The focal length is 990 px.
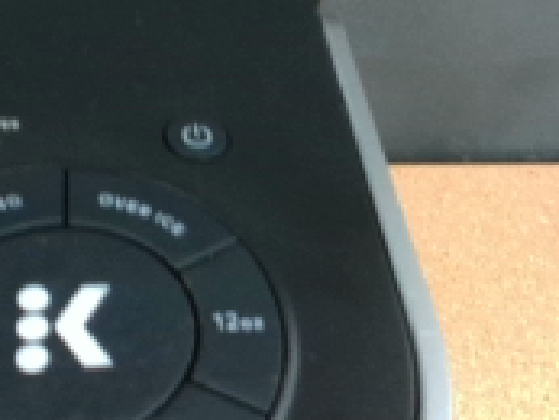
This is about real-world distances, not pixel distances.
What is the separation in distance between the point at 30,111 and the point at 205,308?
0.173 feet

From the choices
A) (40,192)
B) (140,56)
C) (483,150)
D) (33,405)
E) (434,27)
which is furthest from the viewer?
(483,150)

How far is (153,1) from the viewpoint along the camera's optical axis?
20.7cm

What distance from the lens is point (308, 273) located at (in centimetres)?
16.3

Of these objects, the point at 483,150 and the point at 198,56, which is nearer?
the point at 198,56

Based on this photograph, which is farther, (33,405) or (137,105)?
(137,105)

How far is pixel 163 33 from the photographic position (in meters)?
0.200

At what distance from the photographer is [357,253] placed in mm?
169

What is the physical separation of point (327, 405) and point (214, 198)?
4.3cm

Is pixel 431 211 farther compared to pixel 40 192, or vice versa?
pixel 431 211

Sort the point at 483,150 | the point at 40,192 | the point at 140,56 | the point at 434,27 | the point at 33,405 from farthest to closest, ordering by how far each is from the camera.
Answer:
the point at 483,150 → the point at 434,27 → the point at 140,56 → the point at 40,192 → the point at 33,405

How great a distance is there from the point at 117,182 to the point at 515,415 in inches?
15.53

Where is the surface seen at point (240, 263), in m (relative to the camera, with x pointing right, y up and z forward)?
(-0.006, -0.009, 0.161)

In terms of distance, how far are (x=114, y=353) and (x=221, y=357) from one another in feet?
0.052

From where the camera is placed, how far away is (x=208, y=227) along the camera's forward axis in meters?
0.165

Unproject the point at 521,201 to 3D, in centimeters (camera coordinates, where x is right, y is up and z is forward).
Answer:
(15.3, 0.5, 62.3)

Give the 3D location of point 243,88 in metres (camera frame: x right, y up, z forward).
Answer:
(-0.007, 0.024, 0.192)

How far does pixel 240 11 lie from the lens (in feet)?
0.687

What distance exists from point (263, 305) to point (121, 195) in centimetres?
3.2

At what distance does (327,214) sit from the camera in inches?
6.83

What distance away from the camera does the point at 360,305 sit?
0.161 meters

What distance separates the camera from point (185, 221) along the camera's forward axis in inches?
6.52
